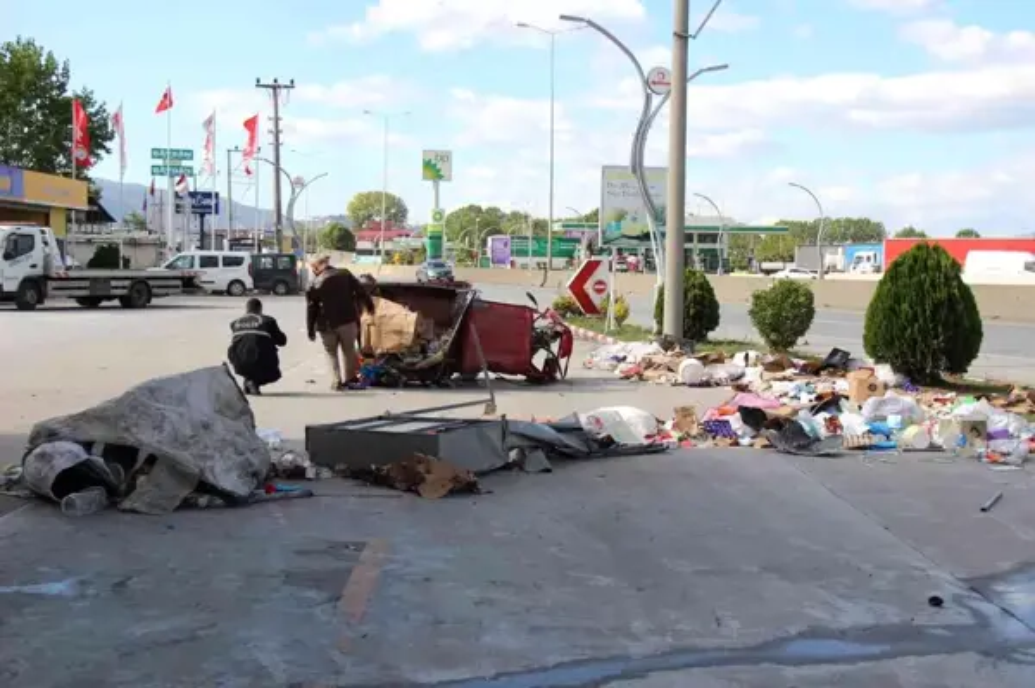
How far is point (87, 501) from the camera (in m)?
7.234
